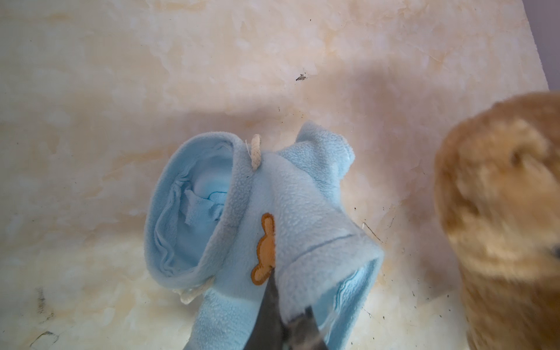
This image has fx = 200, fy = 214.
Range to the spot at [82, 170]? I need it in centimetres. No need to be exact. 16
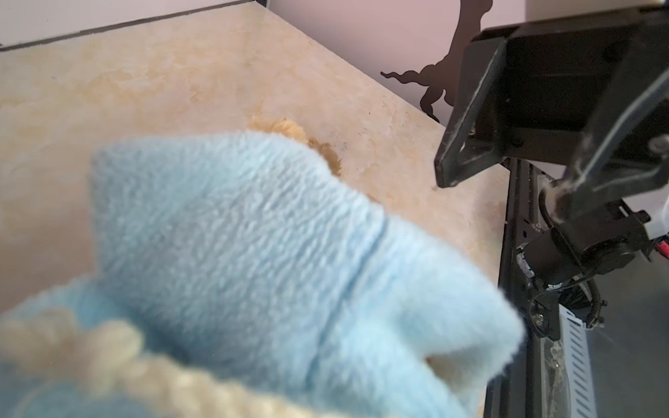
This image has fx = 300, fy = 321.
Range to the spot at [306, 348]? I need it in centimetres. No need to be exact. 5
